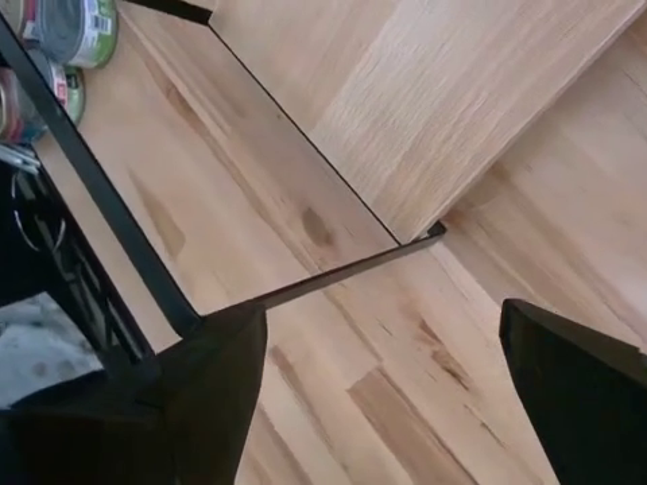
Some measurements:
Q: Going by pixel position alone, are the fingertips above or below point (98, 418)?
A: above
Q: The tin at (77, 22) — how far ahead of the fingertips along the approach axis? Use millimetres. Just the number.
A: 338
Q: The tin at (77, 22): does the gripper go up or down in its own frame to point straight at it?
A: up
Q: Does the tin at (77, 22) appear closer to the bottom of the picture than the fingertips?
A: no
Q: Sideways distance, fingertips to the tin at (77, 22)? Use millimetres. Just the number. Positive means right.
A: -254
